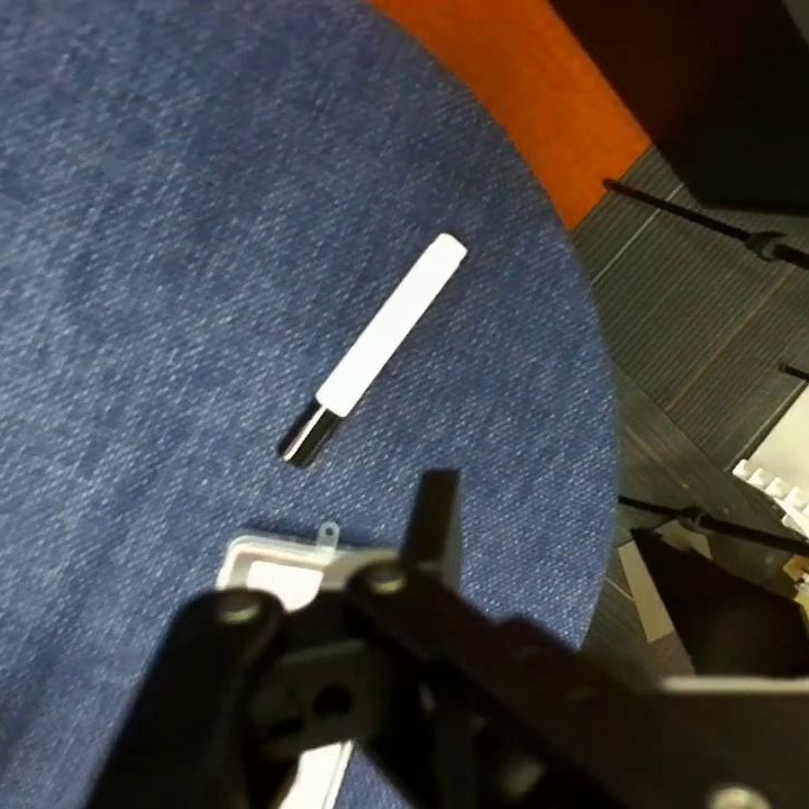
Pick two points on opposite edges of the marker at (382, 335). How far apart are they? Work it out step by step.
True size ~ 14.0 cm
Opposite edges: (288, 462), (455, 238)
Size in the image = sqrt((455 - 288)**2 + (462 - 238)**2) = 279 px
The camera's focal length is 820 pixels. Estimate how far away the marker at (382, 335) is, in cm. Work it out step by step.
Depth = focal length * true size / size in the image = 820 * 14.0 / 279 = 41.1 cm
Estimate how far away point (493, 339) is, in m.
0.449
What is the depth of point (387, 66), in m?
0.394
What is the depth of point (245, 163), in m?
0.384
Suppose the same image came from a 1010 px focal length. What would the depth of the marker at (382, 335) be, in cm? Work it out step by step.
Depth = focal length * true size / size in the image = 1010 * 14.0 / 279 = 50.7 cm
